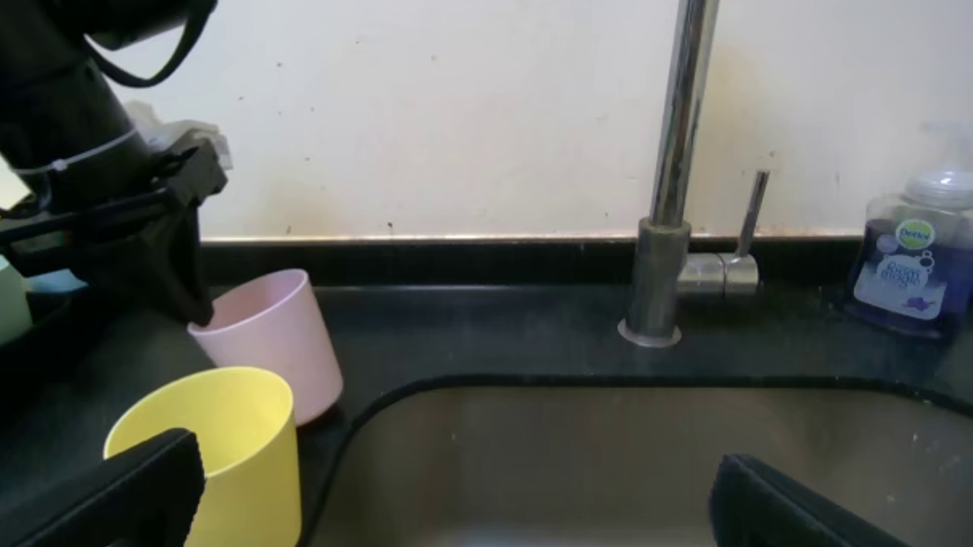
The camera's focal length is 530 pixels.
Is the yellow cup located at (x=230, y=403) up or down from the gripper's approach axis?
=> down
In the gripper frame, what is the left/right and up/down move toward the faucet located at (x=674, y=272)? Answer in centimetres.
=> right: 16.1 centimetres, down: 10.6 centimetres
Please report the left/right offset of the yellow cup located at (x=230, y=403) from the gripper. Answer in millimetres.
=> left: 120 millimetres
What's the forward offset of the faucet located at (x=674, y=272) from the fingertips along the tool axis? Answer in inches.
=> around 11.5 inches
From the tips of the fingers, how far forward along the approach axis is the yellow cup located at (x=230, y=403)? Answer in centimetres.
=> around 13.9 centimetres
